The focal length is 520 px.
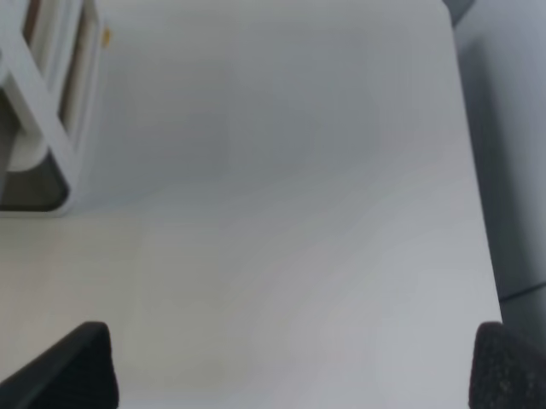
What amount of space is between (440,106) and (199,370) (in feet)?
1.23

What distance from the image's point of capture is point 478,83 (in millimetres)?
674

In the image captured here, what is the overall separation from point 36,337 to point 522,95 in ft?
1.80

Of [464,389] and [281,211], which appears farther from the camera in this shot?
[281,211]

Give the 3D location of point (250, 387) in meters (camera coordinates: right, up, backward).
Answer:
(-0.020, -0.151, -0.433)

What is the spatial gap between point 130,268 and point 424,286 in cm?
27.0

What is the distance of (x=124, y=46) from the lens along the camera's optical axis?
0.53m

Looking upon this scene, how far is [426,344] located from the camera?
47.4cm

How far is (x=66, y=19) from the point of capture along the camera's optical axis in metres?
0.41

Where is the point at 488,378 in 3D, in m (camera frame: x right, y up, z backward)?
(0.037, -0.030, -0.091)

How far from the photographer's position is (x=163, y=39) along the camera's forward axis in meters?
0.54

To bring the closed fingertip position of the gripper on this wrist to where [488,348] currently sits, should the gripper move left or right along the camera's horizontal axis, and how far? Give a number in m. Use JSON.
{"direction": "right", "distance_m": 0.038}

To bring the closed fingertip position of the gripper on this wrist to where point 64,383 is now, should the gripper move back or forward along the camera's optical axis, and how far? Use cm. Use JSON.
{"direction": "back", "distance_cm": 2.8}

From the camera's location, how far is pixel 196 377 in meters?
0.43

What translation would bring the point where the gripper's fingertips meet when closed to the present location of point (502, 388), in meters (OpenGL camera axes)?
(0.038, -0.003, 0.027)

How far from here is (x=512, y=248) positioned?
601 millimetres

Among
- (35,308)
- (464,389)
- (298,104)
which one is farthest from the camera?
(298,104)

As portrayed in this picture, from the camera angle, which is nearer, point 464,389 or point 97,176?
point 464,389

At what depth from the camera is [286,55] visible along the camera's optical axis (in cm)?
56.2

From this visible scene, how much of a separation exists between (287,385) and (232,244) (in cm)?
13.0

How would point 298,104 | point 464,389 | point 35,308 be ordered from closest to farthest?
point 464,389
point 35,308
point 298,104

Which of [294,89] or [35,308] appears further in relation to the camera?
[294,89]

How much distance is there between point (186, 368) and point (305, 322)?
0.358ft

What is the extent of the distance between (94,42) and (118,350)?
0.47m

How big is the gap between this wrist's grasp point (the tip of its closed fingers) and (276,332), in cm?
34.2

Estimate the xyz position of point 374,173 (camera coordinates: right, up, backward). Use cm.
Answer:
(10.2, 3.3, -52.9)

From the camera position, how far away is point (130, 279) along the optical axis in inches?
17.59
